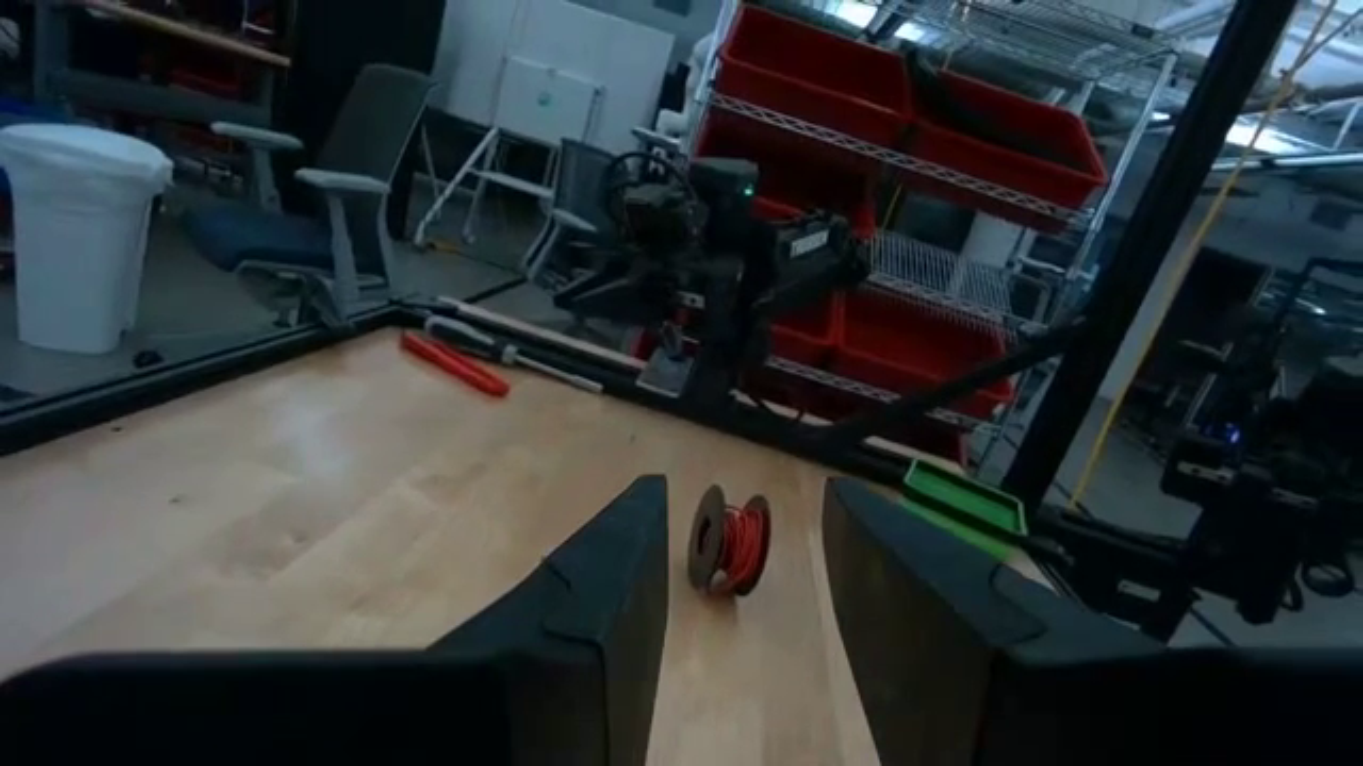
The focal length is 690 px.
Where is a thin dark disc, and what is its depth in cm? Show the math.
Position in the image: (708, 524)
Opposite edges: (698, 587), (716, 487)
Size in pixels = sqrt((716 - 698)^2 + (587 - 487)^2) = 102 px
Real size ≈ 6.7 cm
Distance = focal length * real size / size in pixels = 690 * 6.7 / 102 = 45.3 cm
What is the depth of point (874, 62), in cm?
200.8
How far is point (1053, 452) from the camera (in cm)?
73.6
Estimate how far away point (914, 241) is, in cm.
230.5
